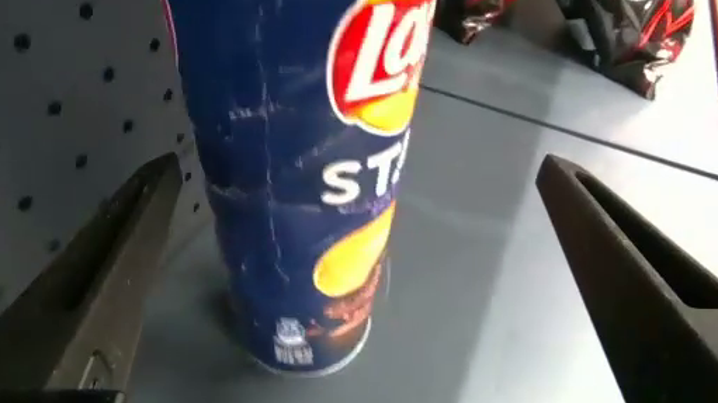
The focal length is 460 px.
Can you see whether the spot at <516, 284> or the can at <294, 148> is farther from the camera? the spot at <516, 284>
How far does the camera sit from the spot at <346, 364>, in cm? around 20.4 centimetres
From where this photo was taken, how far away is the spot at <662, 103>, in cm? around 38.0 centimetres
In terms of distance from the camera, by what margin does the spot at <470, 223> exceed the spot at <249, 348>, in cm? around 7.4 centimetres
What is the Euclidean distance between the can at <294, 148> and the spot at <516, 284>, in cm? around 17.8 centimetres
camera to the spot at <41, 66> distance pls
(in cm) around 13.6 centimetres
